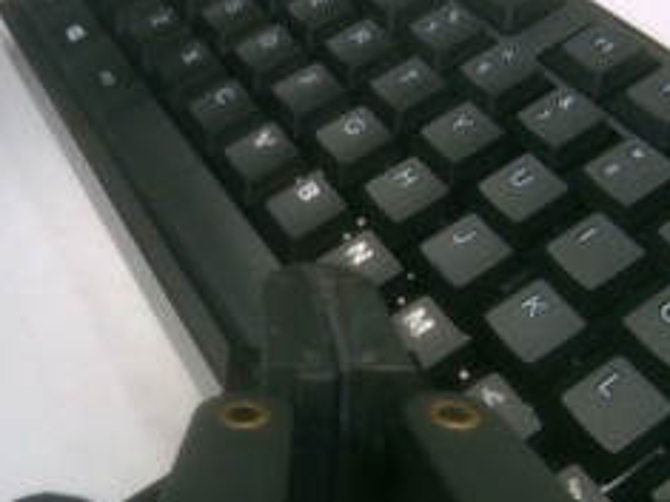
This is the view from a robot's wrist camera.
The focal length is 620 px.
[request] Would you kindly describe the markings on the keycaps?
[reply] The keycaps are marked with light-coloured letters and symbols.
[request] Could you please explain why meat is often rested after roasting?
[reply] Resting helps the meat hold on to its juices when it is sliced.
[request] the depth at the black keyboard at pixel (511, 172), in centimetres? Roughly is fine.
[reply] 14 cm
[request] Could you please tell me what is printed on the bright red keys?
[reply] The keys are black, not red.
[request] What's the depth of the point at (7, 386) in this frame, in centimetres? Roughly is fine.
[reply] 14 cm
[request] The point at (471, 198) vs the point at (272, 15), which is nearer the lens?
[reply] the point at (471, 198)
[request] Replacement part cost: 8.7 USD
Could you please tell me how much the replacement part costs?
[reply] The replacement part costs 8.7 USD.
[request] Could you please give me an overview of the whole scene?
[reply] A dark keyboard lies at an angle on a pale surface, with its lettered keys filling most of the view. A dark gripper with two closed fingers reaches in from the bottom, over the lower part of the keyboard.
